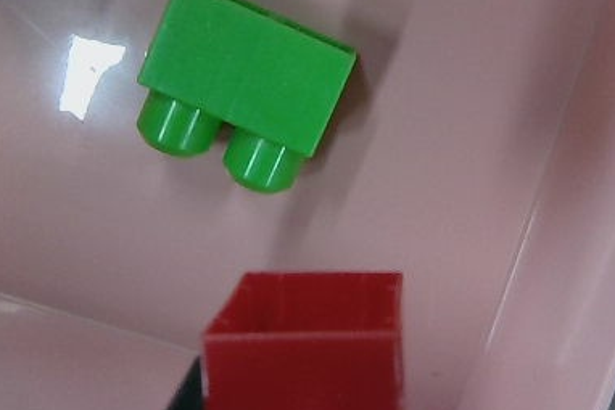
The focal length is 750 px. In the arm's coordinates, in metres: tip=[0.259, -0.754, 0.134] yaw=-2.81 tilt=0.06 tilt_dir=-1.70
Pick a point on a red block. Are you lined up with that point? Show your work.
Red block: pixel (303, 348)
Where the gripper would land: (428, 227)
Offset right in the picture: about -0.028 m
Offset up in the picture: about 0.020 m (measured in the arm's xy plane; from this camera angle, the point appears below the landing spot)
Picture right, in the arm's axes = (cos(yaw), sin(yaw)) = (cos(-2.81), sin(-2.81)) = (-0.946, -0.326)
Picture up, in the arm's axes = (-sin(yaw), cos(yaw)) = (0.326, -0.946)
Move = offset right * picture right + offset up * picture up = -0.028 * (-0.946, -0.326) + 0.020 * (0.326, -0.946) = (0.033, -0.010) m
Target = tip + move = (0.259, -0.754) + (0.033, -0.010) = (0.292, -0.764) m
Length of the move = sqrt(0.033^2 + (-0.010)^2) = 0.034 m
Lined up (within 0.02 m)? 0.034 >= 0.02, so no
